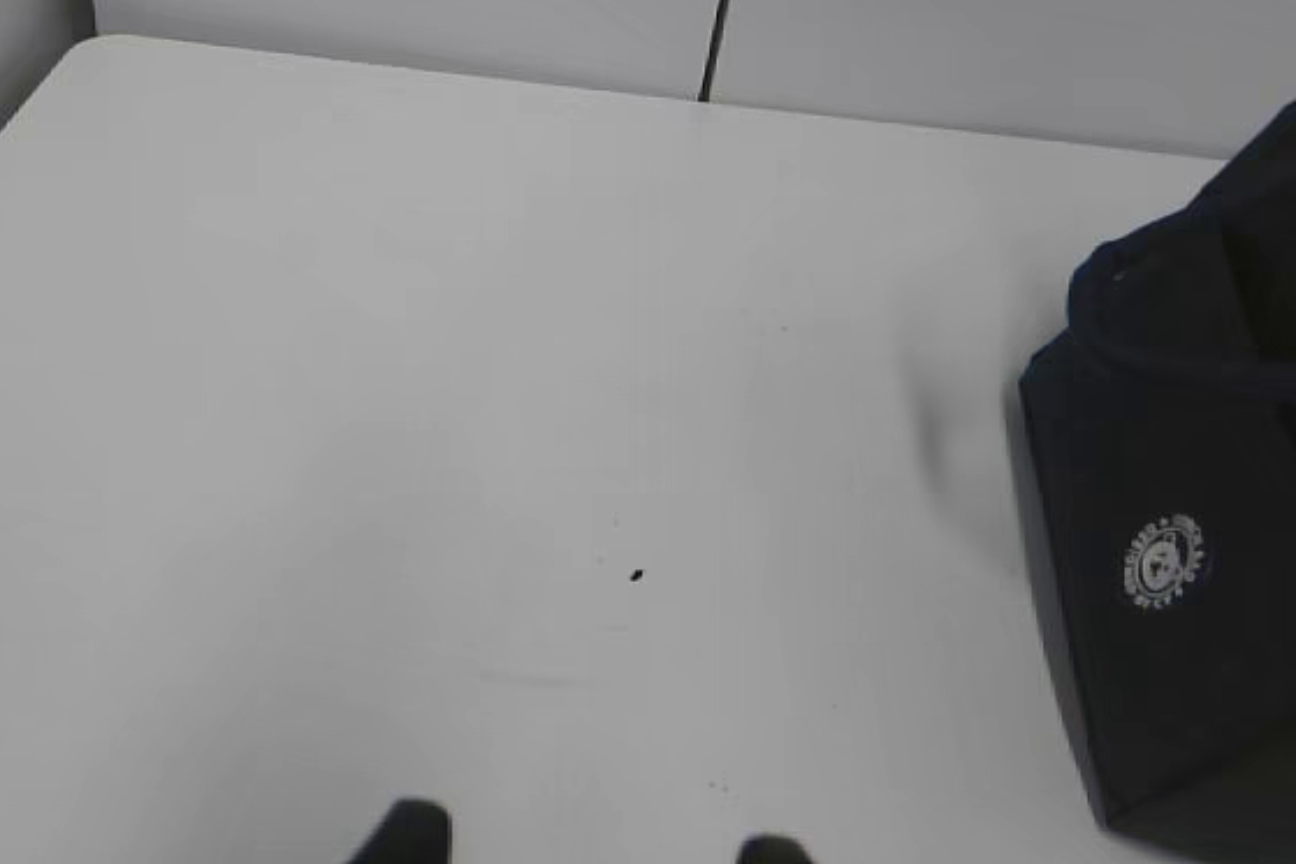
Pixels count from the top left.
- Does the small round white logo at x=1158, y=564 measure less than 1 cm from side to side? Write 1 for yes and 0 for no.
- 0
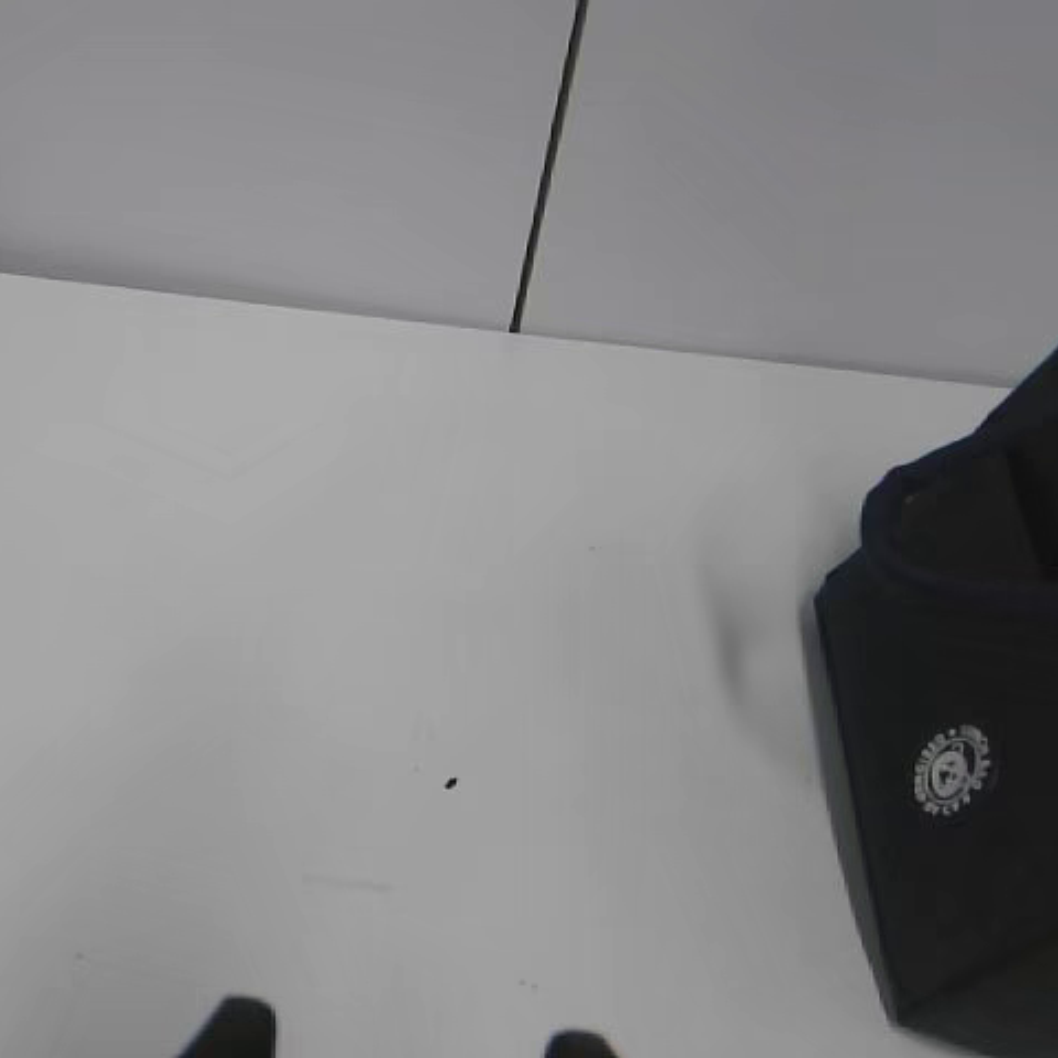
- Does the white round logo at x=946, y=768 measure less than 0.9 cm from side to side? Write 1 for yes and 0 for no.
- 0
